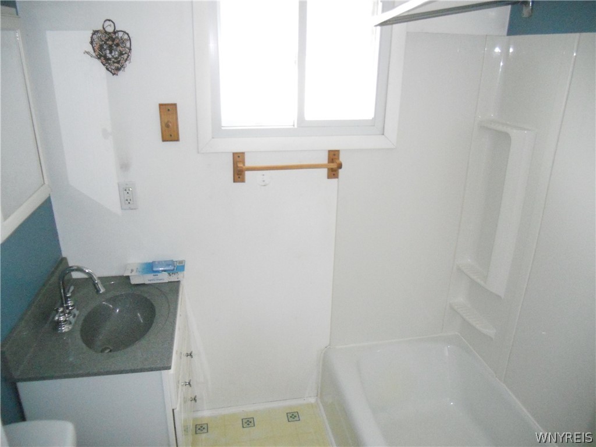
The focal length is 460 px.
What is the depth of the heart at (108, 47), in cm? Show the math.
Endpoints: (91, 31), (130, 61)
Real span ~ 17.6 cm
Apparent span = sqrt((130 - 91)**2 + (61 - 31)**2) = 49 px
Distance from the camera = focal length * real span / apparent span = 460 * 17.6 / 49 = 165.2 cm
